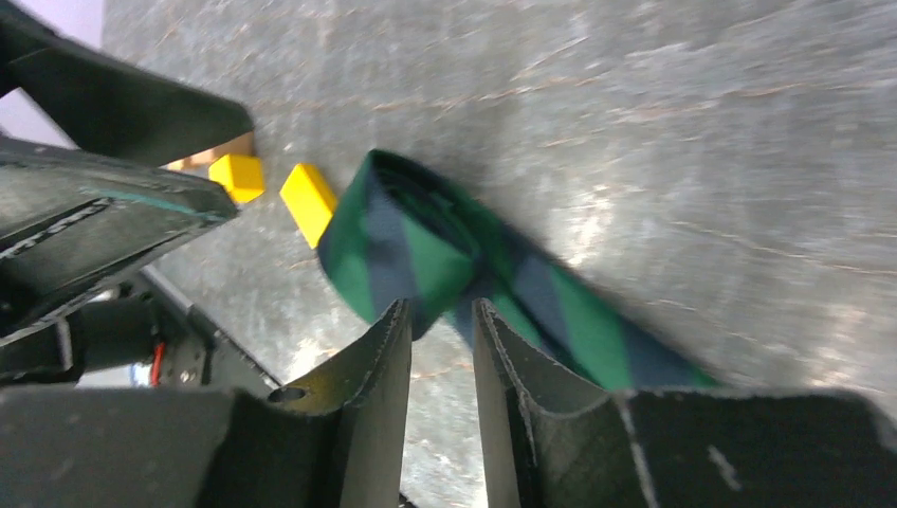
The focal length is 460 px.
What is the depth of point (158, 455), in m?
0.031
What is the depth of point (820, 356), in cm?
14.8
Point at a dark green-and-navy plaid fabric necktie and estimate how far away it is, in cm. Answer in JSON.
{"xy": [416, 246], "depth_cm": 17.8}
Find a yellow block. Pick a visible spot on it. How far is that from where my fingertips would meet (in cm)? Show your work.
Where the fingertips would meet: pixel (441, 307), depth ~ 15.0 cm
Yellow block: pixel (307, 193), depth ~ 27.8 cm
Forward = object depth - fingertip depth = 27.8 - 15.0 = 12.8 cm
Right of the fingertips ~ -8.3 cm
Down from the fingertips ~ -5.5 cm
Straight-line distance = sqrt(forward**2 + right**2 + down**2) = sqrt(12.8**2 + (-8.3)**2 + (-5.5)**2) = 16.2 cm
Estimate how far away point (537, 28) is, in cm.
20.1
